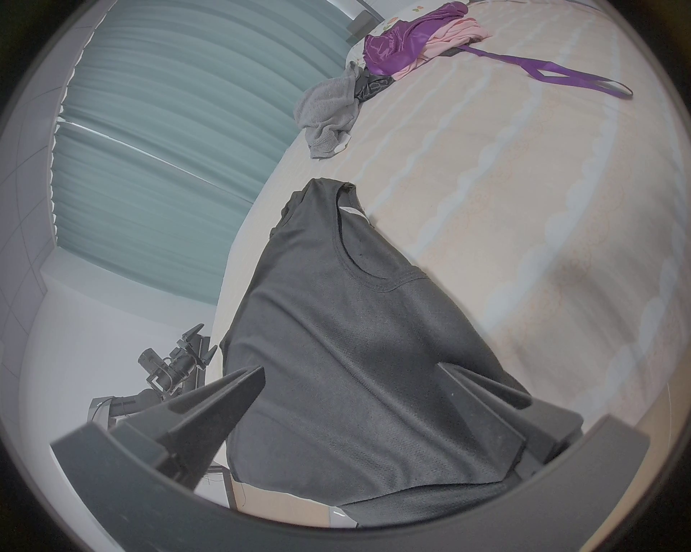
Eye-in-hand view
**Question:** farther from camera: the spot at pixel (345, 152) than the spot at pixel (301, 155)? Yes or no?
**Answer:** No

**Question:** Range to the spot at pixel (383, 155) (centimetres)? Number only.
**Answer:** 21.6

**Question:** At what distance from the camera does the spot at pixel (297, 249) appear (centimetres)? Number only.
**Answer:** 28.8

